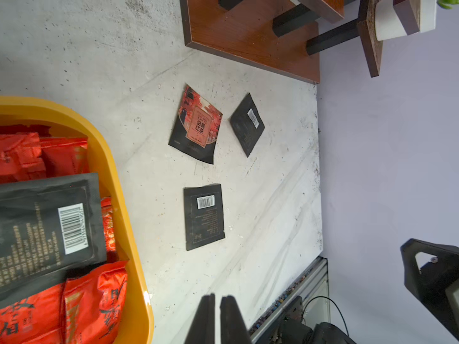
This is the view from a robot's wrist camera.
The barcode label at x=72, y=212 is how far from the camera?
Depth: 0.163 m.
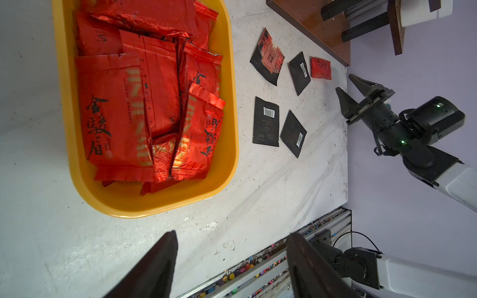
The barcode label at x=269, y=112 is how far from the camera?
Depth: 0.358 m.
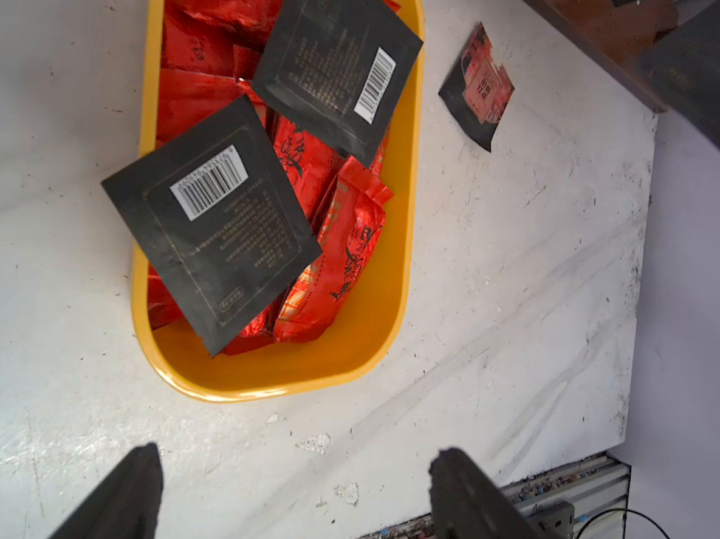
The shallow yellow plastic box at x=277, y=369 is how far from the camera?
Depth: 0.228 m.
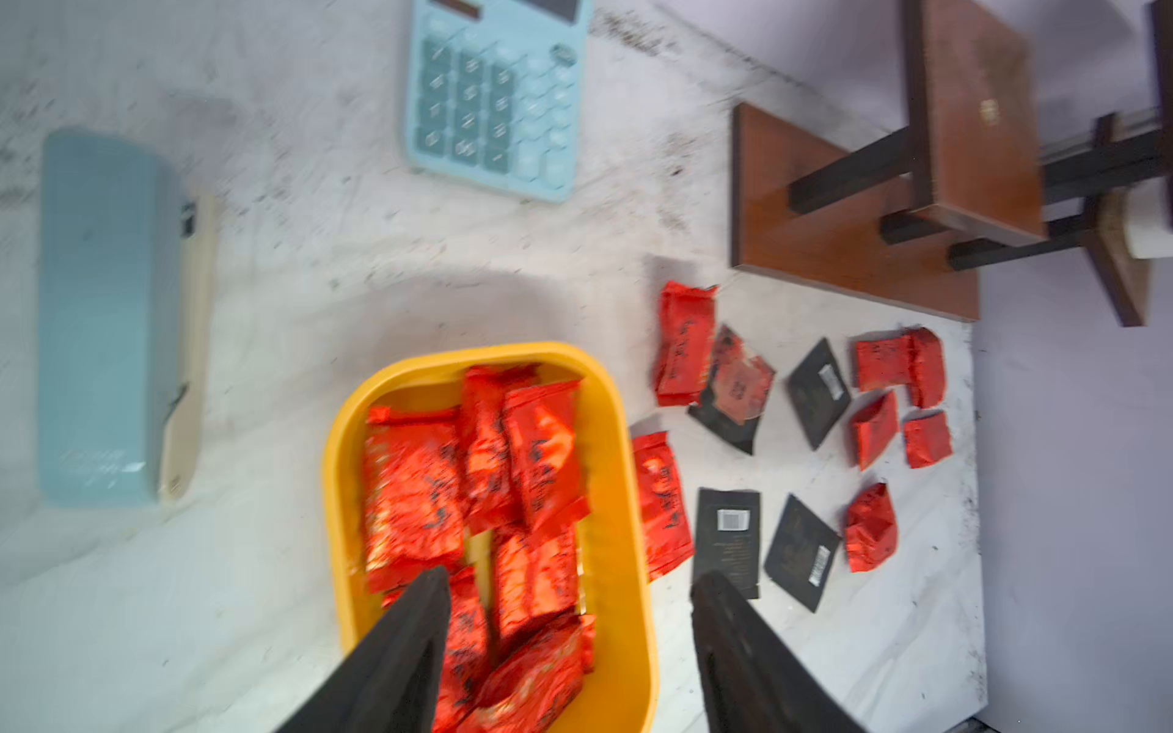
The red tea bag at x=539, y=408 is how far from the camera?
Depth: 0.249 m.
